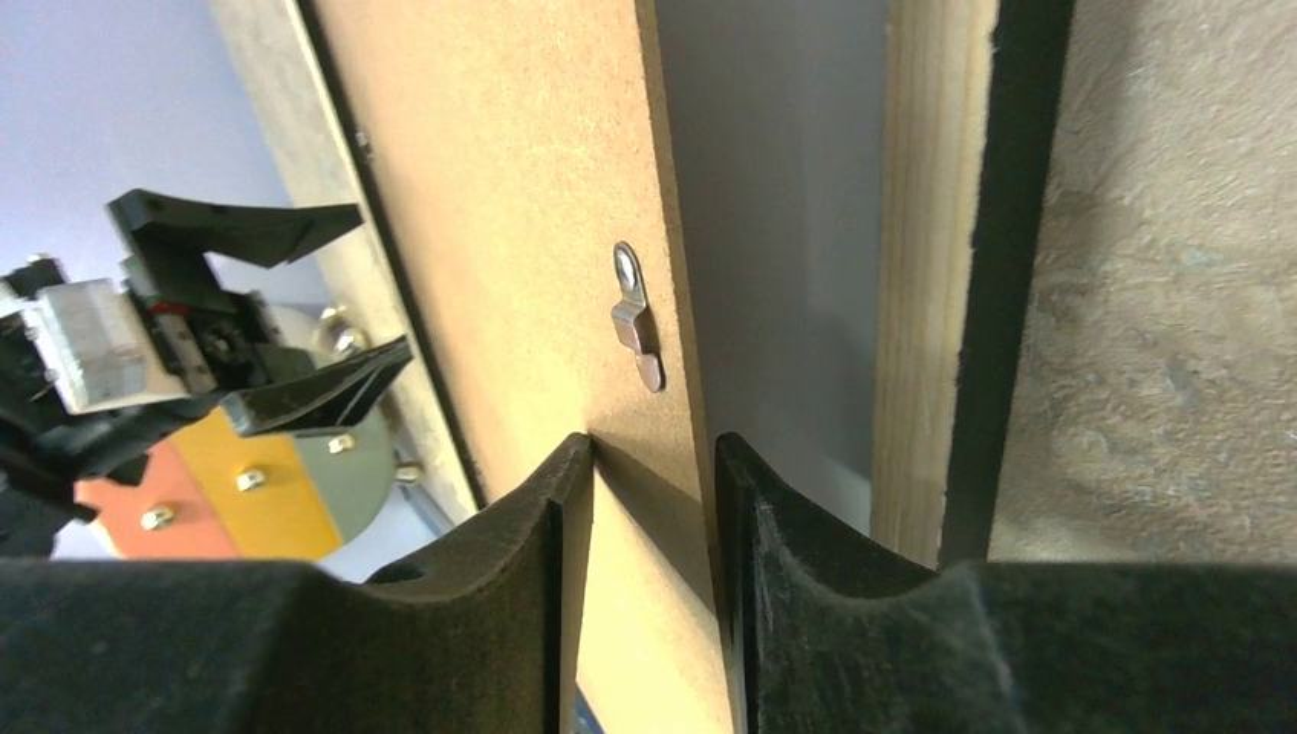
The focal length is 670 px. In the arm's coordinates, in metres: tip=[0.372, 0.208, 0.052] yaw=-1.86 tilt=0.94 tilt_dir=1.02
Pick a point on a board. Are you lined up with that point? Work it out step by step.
Board: at (520, 199)
Going straight down, the gripper lands at: (653, 445)
Offset right in the picture: about -0.039 m
Offset up in the picture: about 0.046 m
Picture right, in the arm's axes = (cos(yaw), sin(yaw)) = (cos(-1.86), sin(-1.86)) = (-0.285, -0.958)
Picture up, in the arm's axes = (-sin(yaw), cos(yaw)) = (0.958, -0.285)
Move = offset right * picture right + offset up * picture up = -0.039 * (-0.285, -0.958) + 0.046 * (0.958, -0.285) = (0.055, 0.024) m
New position = tip + move = (0.372, 0.208) + (0.055, 0.024) = (0.427, 0.232) m
Distance to move = sqrt(0.055^2 + 0.024^2) = 0.060 m
Lined up (within 0.02 m)? 0.060 >= 0.02, so no
